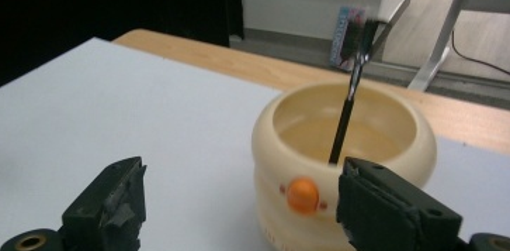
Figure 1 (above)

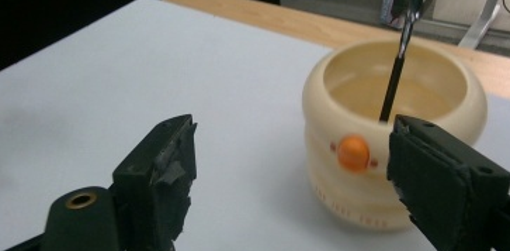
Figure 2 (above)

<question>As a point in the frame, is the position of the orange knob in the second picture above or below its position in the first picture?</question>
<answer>above</answer>
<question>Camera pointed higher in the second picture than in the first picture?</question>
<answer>no</answer>
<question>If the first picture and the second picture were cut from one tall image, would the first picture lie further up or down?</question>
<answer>up</answer>
